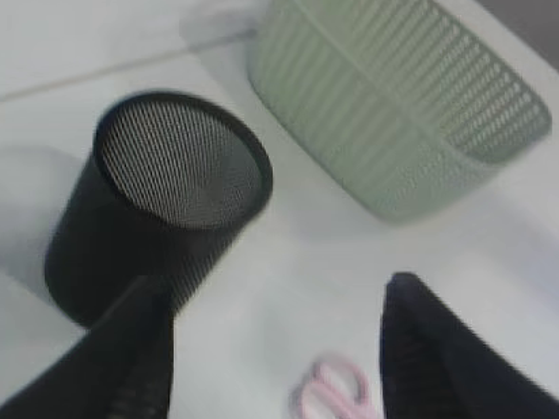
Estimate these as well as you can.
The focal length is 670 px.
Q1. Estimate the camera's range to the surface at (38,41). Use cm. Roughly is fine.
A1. Approx. 43 cm

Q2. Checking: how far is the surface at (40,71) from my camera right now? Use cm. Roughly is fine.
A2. Approx. 41 cm

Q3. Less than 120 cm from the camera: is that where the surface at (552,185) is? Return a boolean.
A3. True

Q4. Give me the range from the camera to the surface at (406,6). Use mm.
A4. Approx. 542 mm

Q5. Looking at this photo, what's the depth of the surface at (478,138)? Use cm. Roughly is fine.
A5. Approx. 53 cm

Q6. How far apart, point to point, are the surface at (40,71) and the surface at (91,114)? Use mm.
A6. Approx. 44 mm

